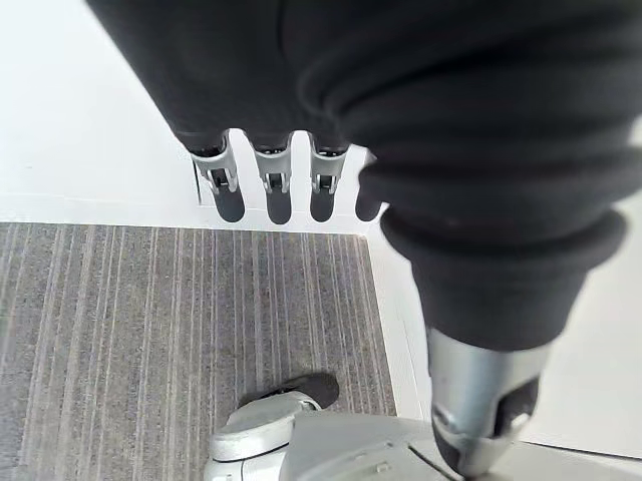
the point at (134, 445) minus the point at (362, 452) depth (cm): 39.6
foreground pick, the point at (250, 274) vs the point at (271, 156): point at (271, 156)
the point at (320, 315)-the point at (473, 254) closer to camera: point at (473, 254)
the point at (520, 257) camera range (cm): 6.1
